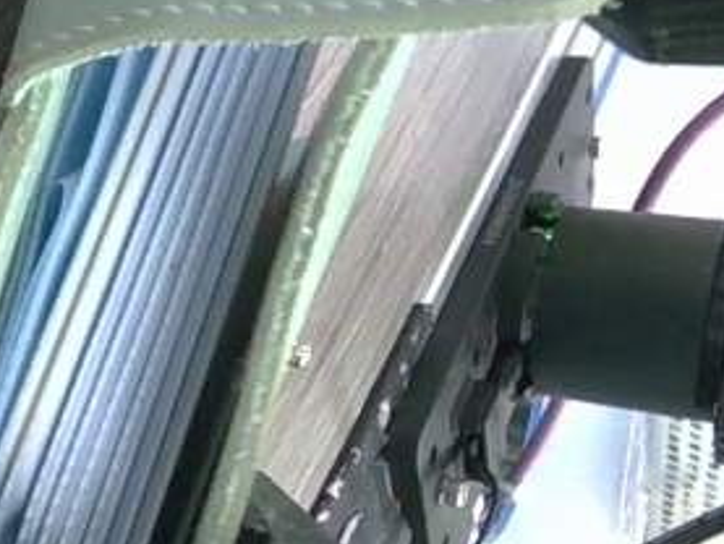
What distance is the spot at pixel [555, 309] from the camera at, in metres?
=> 0.366 m
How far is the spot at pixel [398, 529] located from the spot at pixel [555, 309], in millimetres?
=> 86 mm
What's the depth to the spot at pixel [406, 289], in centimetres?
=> 31.5 cm
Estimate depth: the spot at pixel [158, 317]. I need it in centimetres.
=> 11.3 cm
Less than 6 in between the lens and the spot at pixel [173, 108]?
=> yes
